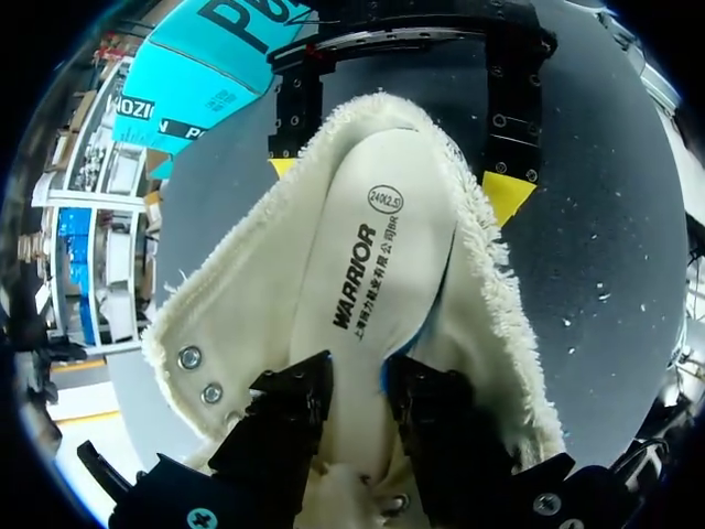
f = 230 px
### Work out how far the spot at pixel (185, 183) is from the camera's viewpoint.
About 10.1 inches.

### How far away from the viewer does the spot at pixel (557, 272) sit?
Roughly 3.2 inches from the viewpoint.

### Depth of the white printed insole located at (369, 252) from the viewer?
Looks like 3.8 inches.

### Which has more distance from the camera: the spot at pixel (358, 384) or the spot at pixel (220, 239)?
The spot at pixel (220, 239), by depth.

### Hey, which is nearer the camera, the spot at pixel (204, 153) or the spot at pixel (405, 257)?
The spot at pixel (405, 257) sits closer.

### Find the depth of the spot at pixel (369, 371).
It's 3.9 inches away.

